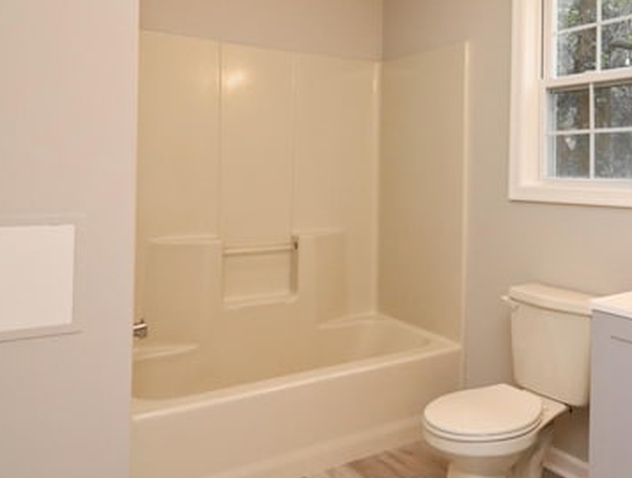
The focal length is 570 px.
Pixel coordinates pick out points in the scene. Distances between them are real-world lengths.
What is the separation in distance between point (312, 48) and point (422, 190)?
103 centimetres

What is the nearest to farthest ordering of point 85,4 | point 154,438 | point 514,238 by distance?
point 85,4 → point 154,438 → point 514,238

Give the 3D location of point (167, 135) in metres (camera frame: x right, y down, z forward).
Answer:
(-0.74, -0.52, 2.83)

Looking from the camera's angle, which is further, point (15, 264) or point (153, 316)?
point (153, 316)

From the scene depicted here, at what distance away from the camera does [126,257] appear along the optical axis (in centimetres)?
194

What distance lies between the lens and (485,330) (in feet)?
9.14

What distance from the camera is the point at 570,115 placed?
2453 millimetres

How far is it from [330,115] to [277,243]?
0.81 metres

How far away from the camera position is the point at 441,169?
9.71ft

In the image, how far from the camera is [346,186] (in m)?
3.39

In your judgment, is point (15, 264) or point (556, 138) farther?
point (556, 138)

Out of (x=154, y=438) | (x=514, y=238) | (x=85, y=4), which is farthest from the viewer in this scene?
(x=514, y=238)

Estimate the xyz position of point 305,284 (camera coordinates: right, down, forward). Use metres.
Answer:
(-0.05, 0.24, 3.28)

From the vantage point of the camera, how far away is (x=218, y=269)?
3.01m

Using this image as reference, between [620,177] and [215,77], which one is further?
[215,77]

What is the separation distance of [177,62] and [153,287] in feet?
3.68

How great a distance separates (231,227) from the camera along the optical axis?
3.07 meters

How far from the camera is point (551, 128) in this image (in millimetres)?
2540

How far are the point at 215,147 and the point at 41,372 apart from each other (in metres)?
1.47

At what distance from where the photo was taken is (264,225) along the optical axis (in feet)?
10.4

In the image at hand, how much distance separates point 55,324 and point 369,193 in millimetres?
2054

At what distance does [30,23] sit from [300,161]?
67.8 inches

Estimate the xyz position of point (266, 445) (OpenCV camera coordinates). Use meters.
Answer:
(-0.19, 0.82, 2.40)
